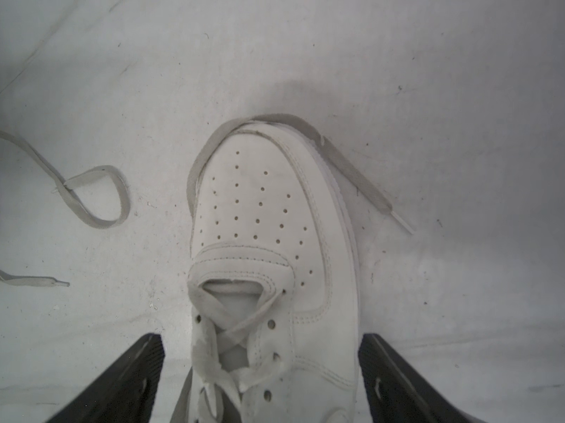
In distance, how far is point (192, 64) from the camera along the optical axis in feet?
0.59

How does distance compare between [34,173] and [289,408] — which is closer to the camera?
[289,408]

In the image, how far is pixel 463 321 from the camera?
15.3 cm

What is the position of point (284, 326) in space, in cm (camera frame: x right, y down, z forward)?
(0.0, 4.6, 10.1)

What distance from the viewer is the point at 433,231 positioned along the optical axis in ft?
0.50

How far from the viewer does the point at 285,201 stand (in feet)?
0.37

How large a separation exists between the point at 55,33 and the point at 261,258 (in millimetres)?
296

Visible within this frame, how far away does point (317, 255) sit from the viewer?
0.362 ft

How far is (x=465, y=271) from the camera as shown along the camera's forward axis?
151 mm

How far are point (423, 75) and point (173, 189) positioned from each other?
0.619ft

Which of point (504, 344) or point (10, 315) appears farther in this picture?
point (10, 315)

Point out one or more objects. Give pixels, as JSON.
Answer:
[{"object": "greyish lace", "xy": [345, 166]}]

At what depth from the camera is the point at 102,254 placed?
0.21 m

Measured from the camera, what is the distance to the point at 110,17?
0.636ft

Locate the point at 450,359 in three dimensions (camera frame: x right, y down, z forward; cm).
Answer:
(10.1, 8.4, 15.5)

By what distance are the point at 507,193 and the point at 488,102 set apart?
0.160 feet

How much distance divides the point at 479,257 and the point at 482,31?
0.12 m

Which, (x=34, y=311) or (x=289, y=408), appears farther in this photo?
(x=34, y=311)
